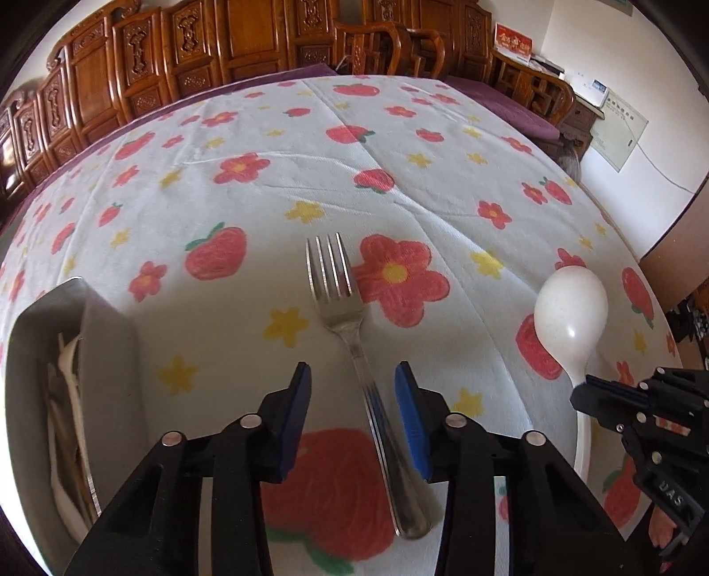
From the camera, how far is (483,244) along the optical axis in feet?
0.634

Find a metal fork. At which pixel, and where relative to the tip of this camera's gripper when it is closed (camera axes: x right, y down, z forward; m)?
(355, 350), offset (0.001, -0.008, 0.016)

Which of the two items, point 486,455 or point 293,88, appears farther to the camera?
point 293,88

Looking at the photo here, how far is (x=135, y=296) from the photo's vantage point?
0.152 m

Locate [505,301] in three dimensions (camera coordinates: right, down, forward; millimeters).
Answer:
(105, 0, 169)

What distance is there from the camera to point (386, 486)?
112 mm

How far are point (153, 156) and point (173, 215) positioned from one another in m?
0.166

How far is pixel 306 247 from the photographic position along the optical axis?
176 mm

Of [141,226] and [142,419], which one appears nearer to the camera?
[142,419]

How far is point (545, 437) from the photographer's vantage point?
6.1 cm

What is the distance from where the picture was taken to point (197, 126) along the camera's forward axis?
0.926ft

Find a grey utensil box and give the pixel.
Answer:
(111, 355)

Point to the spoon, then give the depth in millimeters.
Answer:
(572, 310), 114 millimeters

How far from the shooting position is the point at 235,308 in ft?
0.506

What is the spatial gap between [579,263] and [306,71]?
3.426 feet

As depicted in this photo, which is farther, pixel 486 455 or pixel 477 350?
pixel 477 350

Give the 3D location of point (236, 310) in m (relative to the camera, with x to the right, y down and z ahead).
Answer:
(-0.071, 0.006, 0.154)

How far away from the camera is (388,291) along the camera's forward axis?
6.55 inches

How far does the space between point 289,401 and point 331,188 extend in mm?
179

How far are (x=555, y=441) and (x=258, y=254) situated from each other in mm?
235
